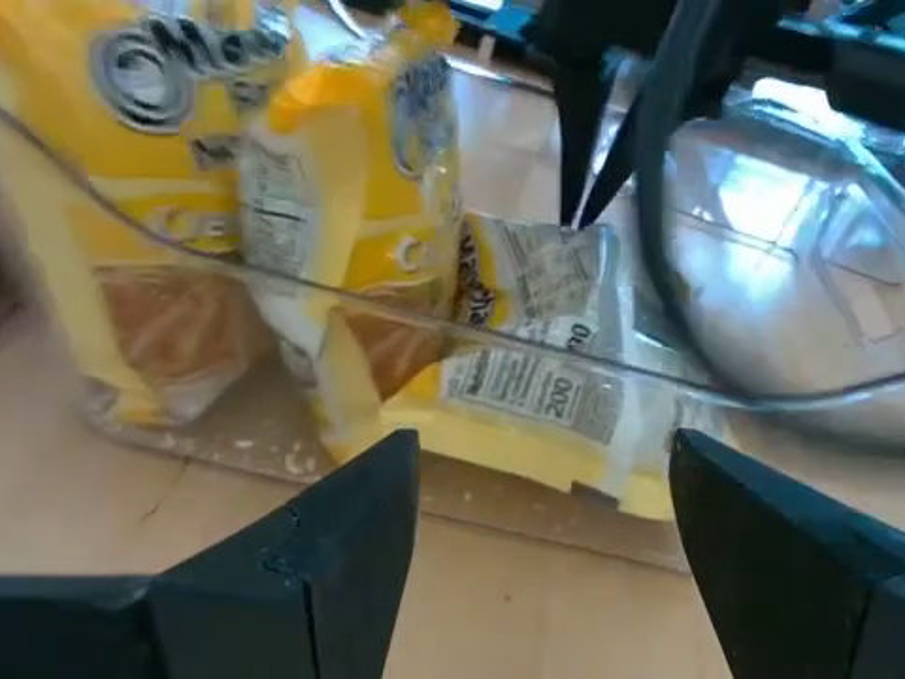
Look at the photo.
Looking from the camera, where would a wedge on the yellow crinkly plastic noodle packet near 349,153 stop it from drifting sideways into the yellow Maruchan packet near 131,82, left or right?
Left
If the gripper moved right, as seen from its wrist camera, would that carry it toward the yellow Maruchan packet near 131,82?
No
